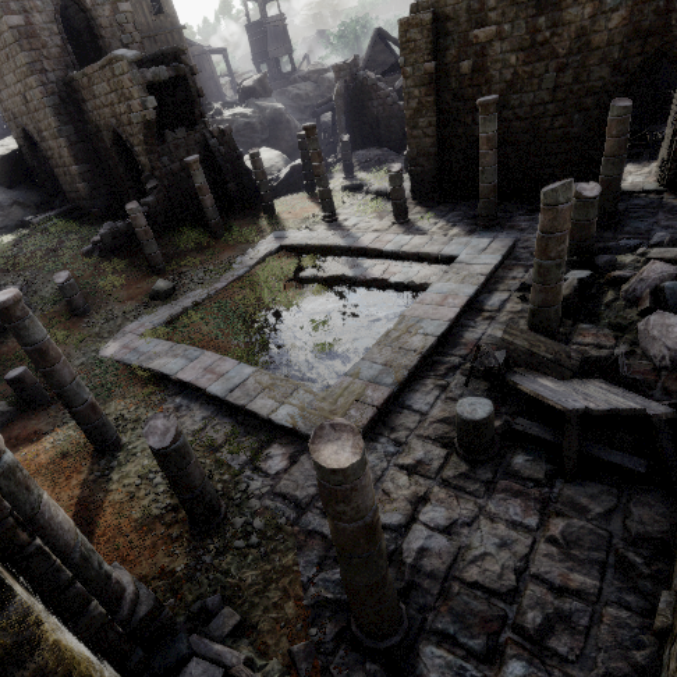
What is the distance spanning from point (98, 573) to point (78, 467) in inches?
204

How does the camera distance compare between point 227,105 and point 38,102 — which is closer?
point 38,102

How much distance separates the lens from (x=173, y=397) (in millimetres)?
10692

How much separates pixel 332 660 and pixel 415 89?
18.7 m

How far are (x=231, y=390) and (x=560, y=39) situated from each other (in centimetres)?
1510

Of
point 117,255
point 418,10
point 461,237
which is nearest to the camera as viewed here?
point 461,237

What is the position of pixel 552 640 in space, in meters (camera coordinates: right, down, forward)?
(2.49, 3.55, 5.23)

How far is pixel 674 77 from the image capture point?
26.9 m

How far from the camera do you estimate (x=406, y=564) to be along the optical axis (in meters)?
6.29

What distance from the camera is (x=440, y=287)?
1241 centimetres

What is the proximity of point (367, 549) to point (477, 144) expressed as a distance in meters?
17.5

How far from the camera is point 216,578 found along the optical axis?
6.44m

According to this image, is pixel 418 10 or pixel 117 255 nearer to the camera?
pixel 418 10

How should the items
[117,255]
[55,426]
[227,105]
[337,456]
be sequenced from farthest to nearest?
[227,105]
[117,255]
[55,426]
[337,456]

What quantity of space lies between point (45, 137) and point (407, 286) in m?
19.9

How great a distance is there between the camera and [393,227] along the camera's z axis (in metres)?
18.1

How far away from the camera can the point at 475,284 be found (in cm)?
1223

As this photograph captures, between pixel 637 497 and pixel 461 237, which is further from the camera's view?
pixel 461 237

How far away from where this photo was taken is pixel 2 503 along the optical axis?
3345mm

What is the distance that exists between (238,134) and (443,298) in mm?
27428

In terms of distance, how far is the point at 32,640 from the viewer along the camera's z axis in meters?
2.73

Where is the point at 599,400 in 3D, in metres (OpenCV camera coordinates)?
(3.96, 0.98, 7.14)

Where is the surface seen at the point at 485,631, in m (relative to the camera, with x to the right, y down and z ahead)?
(1.79, 3.60, 5.40)
